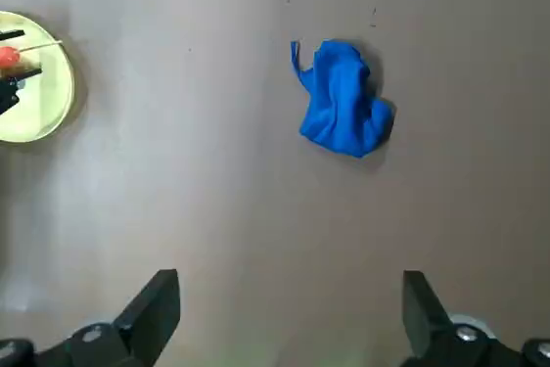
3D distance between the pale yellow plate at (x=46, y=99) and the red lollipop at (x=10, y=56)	7 cm
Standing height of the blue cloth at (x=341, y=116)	5 cm
